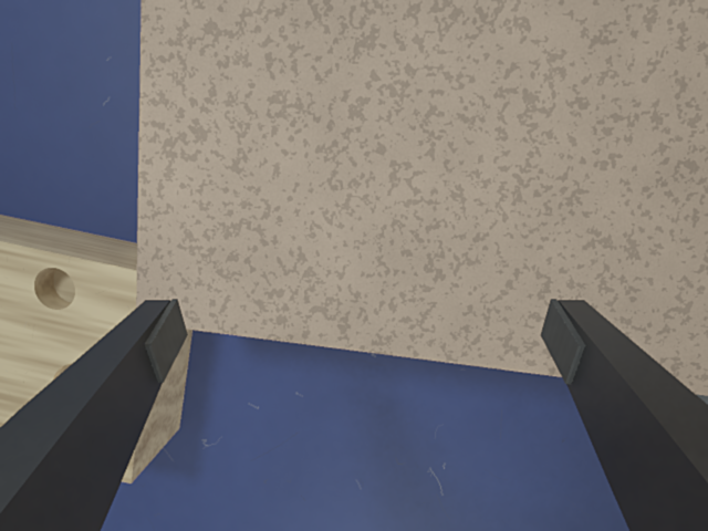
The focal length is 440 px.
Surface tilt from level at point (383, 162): 0°
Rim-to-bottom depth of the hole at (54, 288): 12 millimeters
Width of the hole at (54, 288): 21 millimeters
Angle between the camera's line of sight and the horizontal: 79°
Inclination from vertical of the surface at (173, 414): 0°
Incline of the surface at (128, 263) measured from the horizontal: 88°
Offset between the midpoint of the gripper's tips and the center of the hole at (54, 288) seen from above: 153 millimeters
